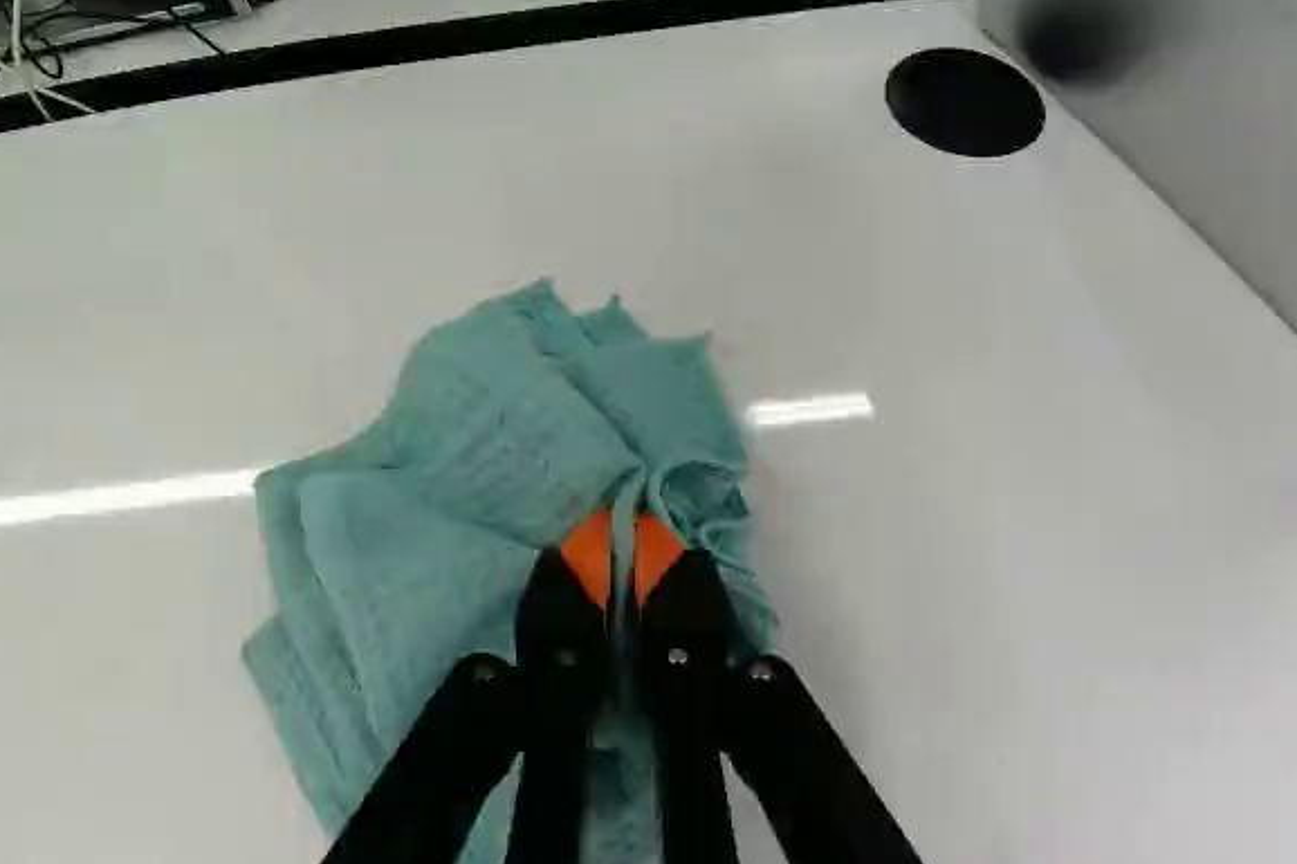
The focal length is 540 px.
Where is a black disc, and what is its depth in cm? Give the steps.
Position in the image: (959, 99)
Opposite edges: (887, 83), (1043, 122)
Apparent span = √((1043 - 887)² + (122 - 83)²) = 161 px
Physical span ≈ 9.0 cm
Distance from the camera = focal length × physical span / apparent span = 540 × 9.0 / 161 = 30.2 cm
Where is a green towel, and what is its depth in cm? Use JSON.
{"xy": [535, 414], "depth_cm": 19.6}
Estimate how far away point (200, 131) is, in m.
0.314
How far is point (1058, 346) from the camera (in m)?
0.247
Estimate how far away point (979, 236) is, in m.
0.272
